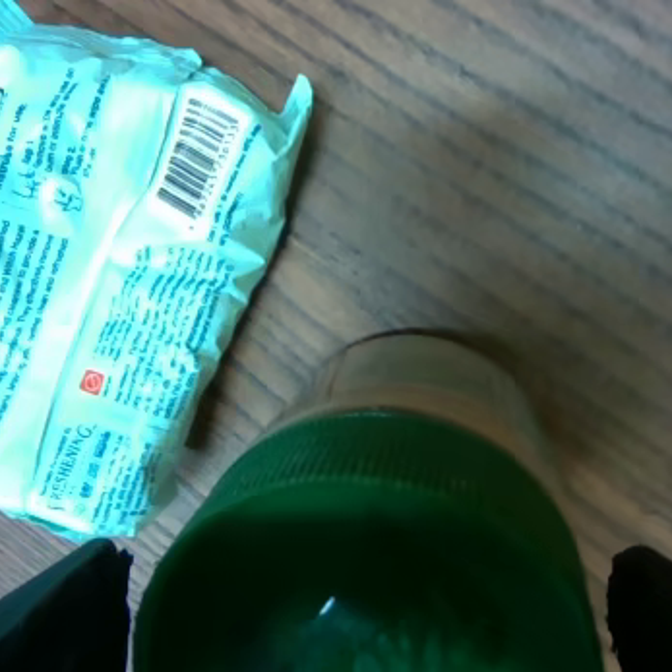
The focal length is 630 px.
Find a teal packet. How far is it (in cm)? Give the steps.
Position in the image: (130, 155)
Opposite edges: (11, 513), (137, 39)
Size in pixels = √((137 - 11)² + (513 - 39)²) = 490 px
Real size ≈ 11.3 cm
Distance from the camera = focal length · real size / size in pixels = 630 · 11.3 / 490 = 14.5 cm
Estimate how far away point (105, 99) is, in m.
0.13
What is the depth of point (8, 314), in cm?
14.3
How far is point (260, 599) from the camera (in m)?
0.08
